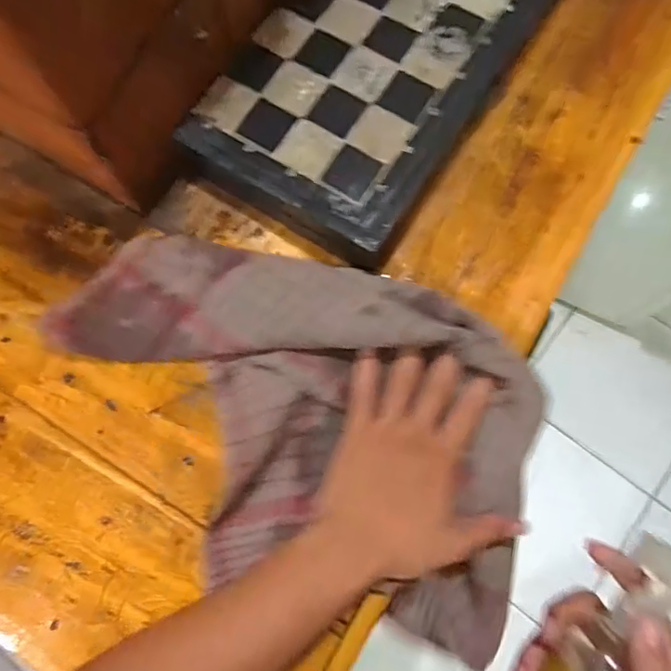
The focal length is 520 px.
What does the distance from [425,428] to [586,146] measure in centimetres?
28.0

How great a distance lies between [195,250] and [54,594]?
0.893ft

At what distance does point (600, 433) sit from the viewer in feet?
4.29

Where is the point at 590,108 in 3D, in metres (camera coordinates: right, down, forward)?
(0.222, -0.195, 0.456)

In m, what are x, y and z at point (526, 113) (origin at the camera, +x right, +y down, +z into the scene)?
(0.167, -0.192, 0.459)

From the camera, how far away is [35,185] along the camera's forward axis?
1.499 feet

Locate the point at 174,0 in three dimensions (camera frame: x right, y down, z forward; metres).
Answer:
(-0.104, -0.215, 0.345)

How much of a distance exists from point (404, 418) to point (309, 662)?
17.8 centimetres

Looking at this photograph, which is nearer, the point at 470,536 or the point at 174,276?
the point at 470,536

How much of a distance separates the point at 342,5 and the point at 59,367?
1.218 feet

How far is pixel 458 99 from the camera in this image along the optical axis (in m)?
0.42

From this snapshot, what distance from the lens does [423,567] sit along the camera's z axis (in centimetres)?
33.2

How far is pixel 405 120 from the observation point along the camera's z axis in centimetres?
40.7

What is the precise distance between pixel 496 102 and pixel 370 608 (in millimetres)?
423

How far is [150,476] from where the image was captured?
0.38 m

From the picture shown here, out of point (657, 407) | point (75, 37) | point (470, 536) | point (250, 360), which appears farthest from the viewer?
point (657, 407)

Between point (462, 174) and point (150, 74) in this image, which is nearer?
point (150, 74)

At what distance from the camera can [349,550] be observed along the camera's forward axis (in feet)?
1.04

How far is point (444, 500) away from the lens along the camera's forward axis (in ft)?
1.16

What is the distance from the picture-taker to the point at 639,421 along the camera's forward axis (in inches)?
50.95

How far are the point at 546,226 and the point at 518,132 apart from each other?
0.09m

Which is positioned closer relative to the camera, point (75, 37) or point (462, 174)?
point (75, 37)

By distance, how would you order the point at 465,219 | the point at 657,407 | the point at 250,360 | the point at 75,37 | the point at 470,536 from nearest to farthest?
the point at 75,37, the point at 470,536, the point at 250,360, the point at 465,219, the point at 657,407
